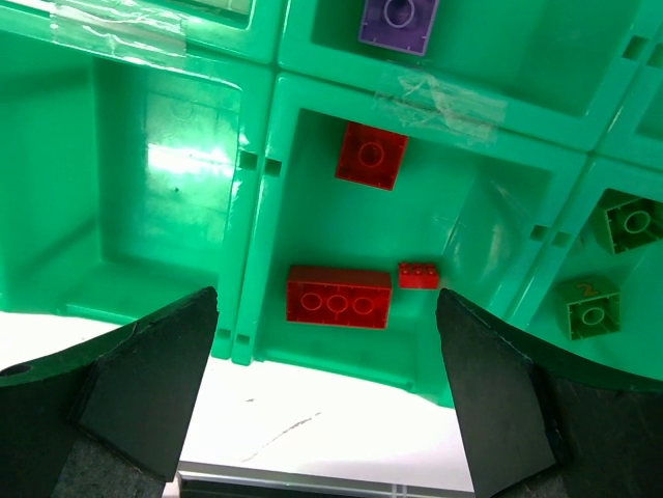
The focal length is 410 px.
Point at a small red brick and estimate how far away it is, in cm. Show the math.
Pixel: (420, 274)
Edges: (398, 275), (439, 275)
Apparent size = 439 - 398 = 41 px
True size ~ 2.6 cm
Depth = focal length * true size / apparent size = 410 * 2.6 / 41 = 26.0 cm
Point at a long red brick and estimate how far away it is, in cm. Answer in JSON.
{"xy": [340, 296], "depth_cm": 25.2}
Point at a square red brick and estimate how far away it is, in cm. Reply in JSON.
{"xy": [372, 157], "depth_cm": 21.1}
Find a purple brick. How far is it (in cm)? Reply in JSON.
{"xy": [397, 21], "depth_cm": 18.1}
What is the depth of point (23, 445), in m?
0.061
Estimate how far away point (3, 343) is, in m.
0.315
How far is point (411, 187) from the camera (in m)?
0.238
